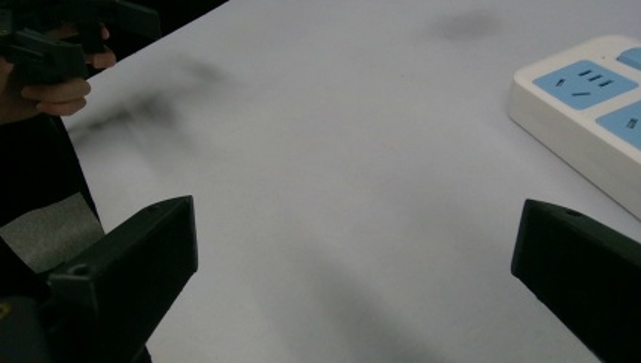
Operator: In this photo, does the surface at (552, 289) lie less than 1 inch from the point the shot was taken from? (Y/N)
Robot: N
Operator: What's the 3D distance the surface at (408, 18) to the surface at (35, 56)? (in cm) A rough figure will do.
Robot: 32 centimetres
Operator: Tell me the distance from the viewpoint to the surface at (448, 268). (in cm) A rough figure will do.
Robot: 16 centimetres
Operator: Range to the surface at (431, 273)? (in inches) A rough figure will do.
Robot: 6 inches
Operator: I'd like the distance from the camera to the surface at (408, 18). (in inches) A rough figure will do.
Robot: 13 inches
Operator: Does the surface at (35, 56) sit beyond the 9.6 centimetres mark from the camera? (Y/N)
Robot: Y
